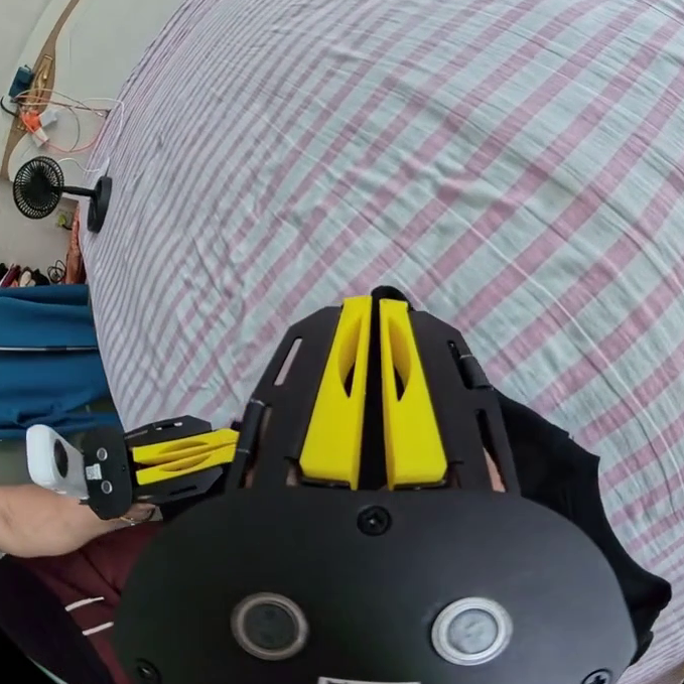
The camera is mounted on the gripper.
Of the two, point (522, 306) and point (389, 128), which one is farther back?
Point (389, 128).
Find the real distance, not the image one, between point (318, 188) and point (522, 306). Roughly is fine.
Approximately 0.19 m.
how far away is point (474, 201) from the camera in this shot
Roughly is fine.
Approximately 0.16 m.
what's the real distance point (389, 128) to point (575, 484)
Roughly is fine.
Approximately 0.29 m.
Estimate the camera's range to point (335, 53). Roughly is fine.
Approximately 0.20 m.
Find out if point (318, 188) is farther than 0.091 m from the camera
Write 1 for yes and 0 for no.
1
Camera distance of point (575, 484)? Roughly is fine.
Approximately 0.13 m.
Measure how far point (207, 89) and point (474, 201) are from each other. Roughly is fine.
Approximately 0.49 m.
